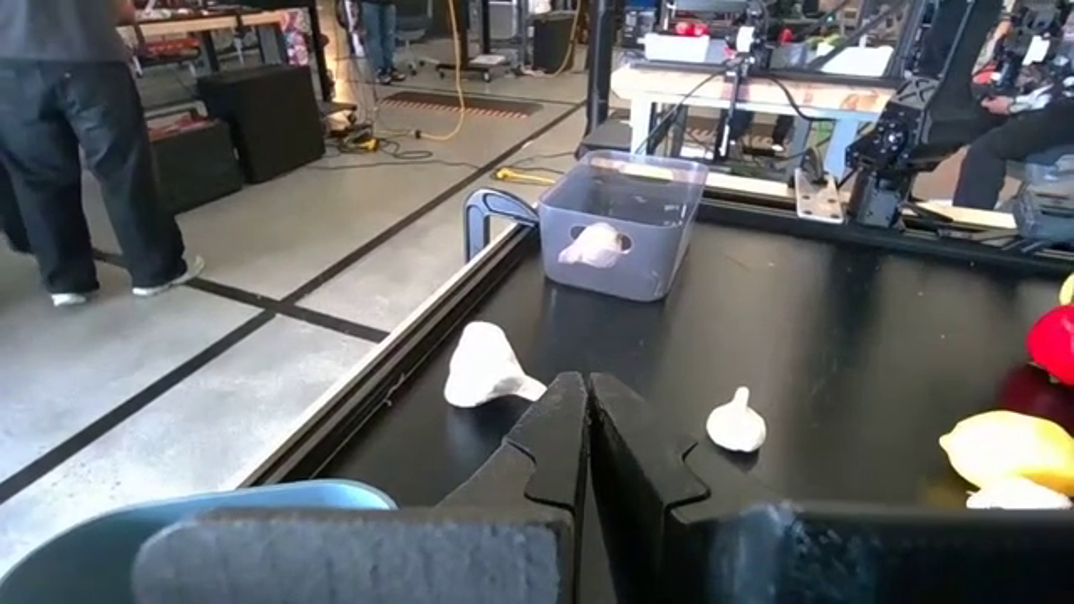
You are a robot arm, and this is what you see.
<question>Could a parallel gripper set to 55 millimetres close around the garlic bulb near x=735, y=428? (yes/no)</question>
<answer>Yes.</answer>
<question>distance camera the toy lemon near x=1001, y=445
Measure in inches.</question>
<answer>12.2 inches.</answer>
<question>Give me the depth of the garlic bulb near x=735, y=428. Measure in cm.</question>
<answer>34.7 centimetres.</answer>
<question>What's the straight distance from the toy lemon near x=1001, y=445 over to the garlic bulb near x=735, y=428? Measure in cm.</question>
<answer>14.6 centimetres.</answer>
